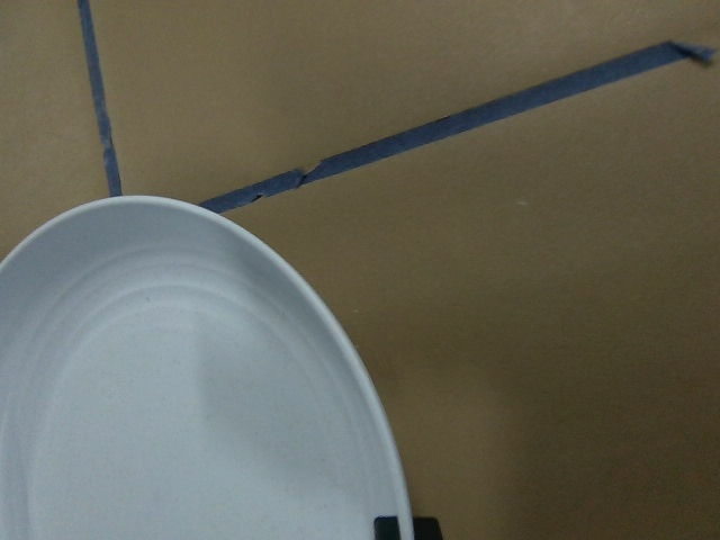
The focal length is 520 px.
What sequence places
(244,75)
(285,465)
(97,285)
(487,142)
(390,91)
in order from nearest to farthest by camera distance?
(285,465)
(97,285)
(487,142)
(390,91)
(244,75)

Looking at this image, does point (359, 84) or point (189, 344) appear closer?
point (189, 344)

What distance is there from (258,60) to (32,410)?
204mm

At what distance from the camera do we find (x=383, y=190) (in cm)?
25.3

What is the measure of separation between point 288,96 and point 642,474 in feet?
0.786

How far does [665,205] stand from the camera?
0.679ft

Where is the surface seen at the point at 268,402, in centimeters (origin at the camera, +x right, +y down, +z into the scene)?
(-3.3, 4.8, 18.6)

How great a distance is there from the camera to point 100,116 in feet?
1.105

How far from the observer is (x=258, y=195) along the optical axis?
273 mm

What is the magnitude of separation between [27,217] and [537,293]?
0.335m

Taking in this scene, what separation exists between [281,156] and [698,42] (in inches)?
7.53

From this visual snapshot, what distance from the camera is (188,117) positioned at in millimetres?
302

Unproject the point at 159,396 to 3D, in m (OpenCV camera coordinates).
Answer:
(-0.076, 0.048, 0.196)

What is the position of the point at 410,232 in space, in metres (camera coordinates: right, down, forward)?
(0.023, -0.017, 0.247)

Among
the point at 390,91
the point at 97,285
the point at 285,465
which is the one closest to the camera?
the point at 285,465

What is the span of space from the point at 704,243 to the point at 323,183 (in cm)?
16.8

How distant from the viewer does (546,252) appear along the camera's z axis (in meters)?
0.224

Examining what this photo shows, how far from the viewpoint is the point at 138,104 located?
319 millimetres

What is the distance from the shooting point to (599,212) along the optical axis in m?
0.216

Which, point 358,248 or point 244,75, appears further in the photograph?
point 244,75

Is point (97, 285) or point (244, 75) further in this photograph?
point (244, 75)

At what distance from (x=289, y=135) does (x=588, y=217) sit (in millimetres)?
153

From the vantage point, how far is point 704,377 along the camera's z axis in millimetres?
199
